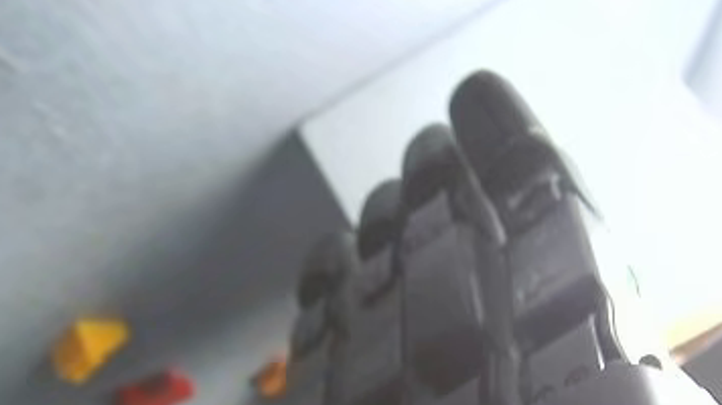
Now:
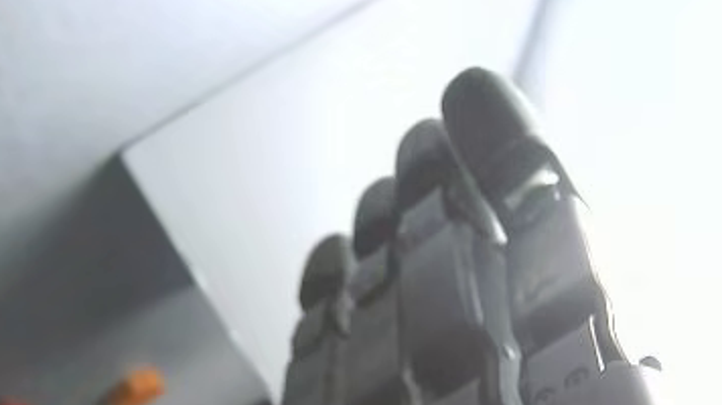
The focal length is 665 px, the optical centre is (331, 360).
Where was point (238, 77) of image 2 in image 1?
[415, 51]
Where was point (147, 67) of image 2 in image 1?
[331, 41]
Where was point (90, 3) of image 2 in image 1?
out of view
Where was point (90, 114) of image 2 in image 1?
[274, 88]
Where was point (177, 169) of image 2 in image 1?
[351, 142]
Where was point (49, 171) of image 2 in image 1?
[233, 145]
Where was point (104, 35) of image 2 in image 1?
[296, 8]
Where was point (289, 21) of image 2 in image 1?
out of view
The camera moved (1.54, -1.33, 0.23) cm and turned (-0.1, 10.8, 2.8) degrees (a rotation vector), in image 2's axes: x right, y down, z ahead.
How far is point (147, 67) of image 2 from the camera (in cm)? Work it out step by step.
Match in image 1: (331, 41)
Lens distortion: small
Corrected for the turn = (331, 41) rotated by (0.1, -10.8, -2.8) degrees = (188, 37)
Disparity in x = 188 - 147 = 41 px
Pixels from centre = 188 - 331 = -143 px
Depth = (focal length * move right - pixels from centre * move ahead) / disparity = (665 * 1.54 - (-143) * 0.23) / 41 = (1024.1 - (-32.89)) / 41 = 1056.99 / 41 = 25.8 cm
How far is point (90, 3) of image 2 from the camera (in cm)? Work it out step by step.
Match in image 1: out of view, so can't triangulate
Estimated depth ~ 22.5 cm
